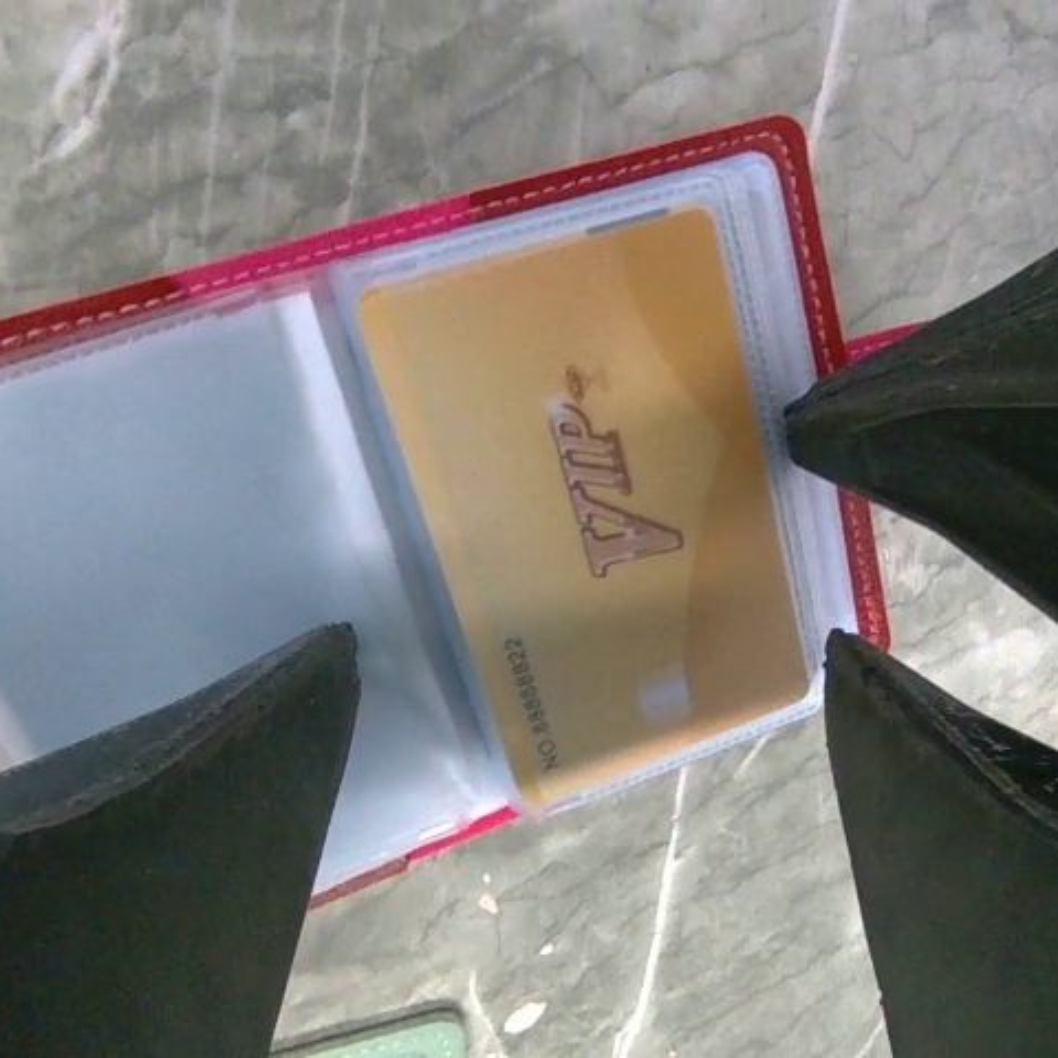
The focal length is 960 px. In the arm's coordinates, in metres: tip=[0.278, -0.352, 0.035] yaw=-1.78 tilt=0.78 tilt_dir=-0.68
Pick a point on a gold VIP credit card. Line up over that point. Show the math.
Gold VIP credit card: at (576, 486)
Spot straight below the gripper: (584, 644)
Gap right in the image ≈ 0.000 m
Gap up in the image ≈ 0.025 m
Image right, in the arm's axes = (cos(yaw), sin(yaw)) = (cos(-1.78), sin(-1.78)) = (-0.208, -0.978)
Image up, in the arm's axes = (-sin(yaw), cos(yaw)) = (0.978, -0.208)
Move = gap right × image right + gap up × image up = 0.000 × (-0.208, -0.978) + 0.025 × (0.978, -0.208) = (0.024, -0.005) m
Goal = tip + move = (0.278, -0.352) + (0.024, -0.005) = (0.302, -0.357) m
Distance to move = √(0.024² + (-0.005)²) = 0.025 m
Lined up already (within 0.02 m)? 0.025 ≥ 0.02, so no
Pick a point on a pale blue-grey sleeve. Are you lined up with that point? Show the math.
Pale blue-grey sleeve: at (91, 508)
Spot straight below the gripper: (584, 644)
Gap right in the image ≈ -0.066 m
Gap up in the image ≈ 0.026 m
Image right, in the arm's axes = (cos(yaw), sin(yaw)) = (cos(-1.78), sin(-1.78)) = (-0.208, -0.978)
Image up, in the arm's axes = (-sin(yaw), cos(yaw)) = (0.978, -0.208)
Move = gap right × image right + gap up × image up = -0.066 × (-0.208, -0.978) + 0.026 × (0.978, -0.208) = (0.039, 0.059) m
Goal = tip + move = (0.278, -0.352) + (0.039, 0.059) = (0.317, -0.293) m
Distance to move = √(0.039² + 0.059²) = 0.071 m
Lined up (within 0.02 m)? 0.071 ≥ 0.02, so no
